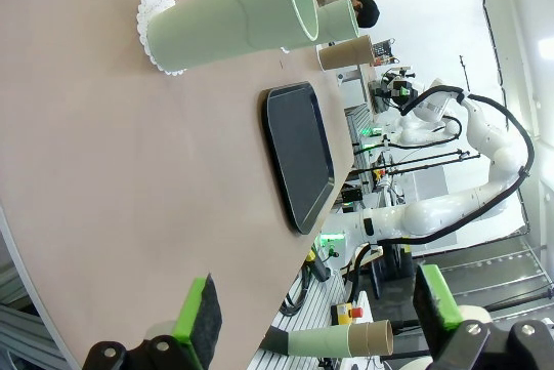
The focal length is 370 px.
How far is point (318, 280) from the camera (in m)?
1.117
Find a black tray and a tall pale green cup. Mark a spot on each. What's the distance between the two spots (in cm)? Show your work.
Black tray: at (292, 121), depth: about 75.2 cm
Tall pale green cup: at (262, 10), depth: about 28.8 cm
Difference in the image plane: about 5.4 cm
Depth difference = 75.2 - 28.8 = 46.4 cm
Total distance = sqrt(difference in the image plane^2 + depth difference^2) = sqrt(5.4^2 + 46.4^2) = 46.7 cm
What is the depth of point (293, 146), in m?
0.732
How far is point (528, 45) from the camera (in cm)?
353.5
